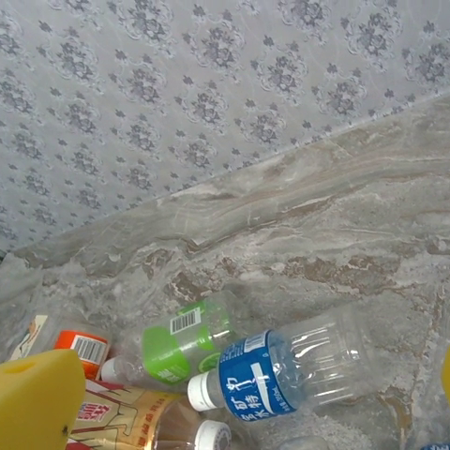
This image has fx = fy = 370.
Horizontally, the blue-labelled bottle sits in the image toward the right.
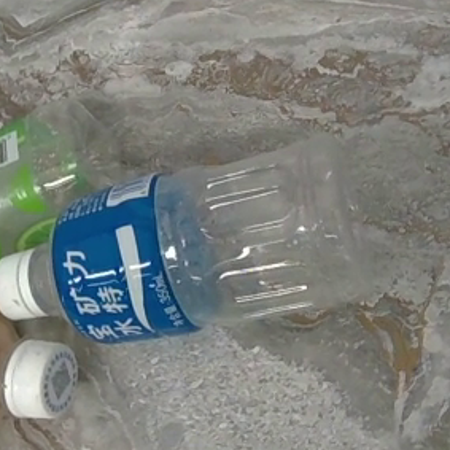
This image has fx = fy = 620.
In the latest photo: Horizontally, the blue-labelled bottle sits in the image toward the left.
